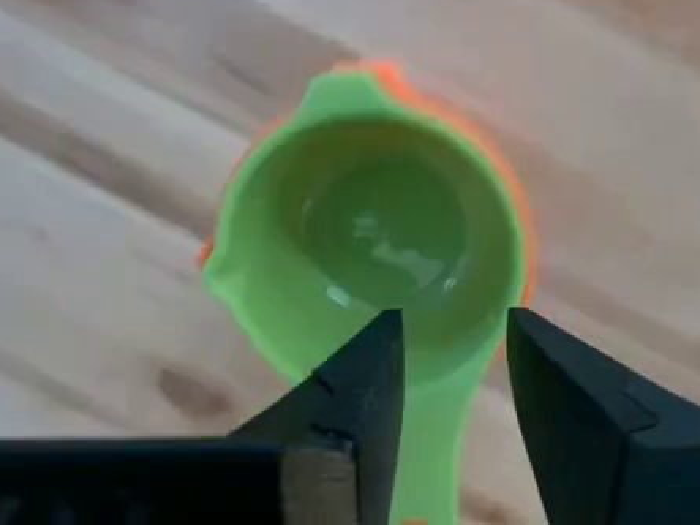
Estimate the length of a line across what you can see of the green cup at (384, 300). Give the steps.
Real span: about 9.9 cm
Opposite edges: (287, 376), (523, 195)
Span in pixels = sqrt((523 - 287)^2 + (376 - 195)^2) = 297 px
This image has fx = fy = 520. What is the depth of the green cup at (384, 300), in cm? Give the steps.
Distance from the camera = focal length * real span / span in pixels = 520 * 9.9 / 297 = 17.3 cm
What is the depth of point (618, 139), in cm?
17.4
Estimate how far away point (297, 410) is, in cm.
6.3
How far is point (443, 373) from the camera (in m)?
0.142
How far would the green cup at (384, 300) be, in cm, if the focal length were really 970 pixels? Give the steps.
Distance from the camera = focal length * real span / span in pixels = 970 * 9.9 / 297 = 32.3 cm
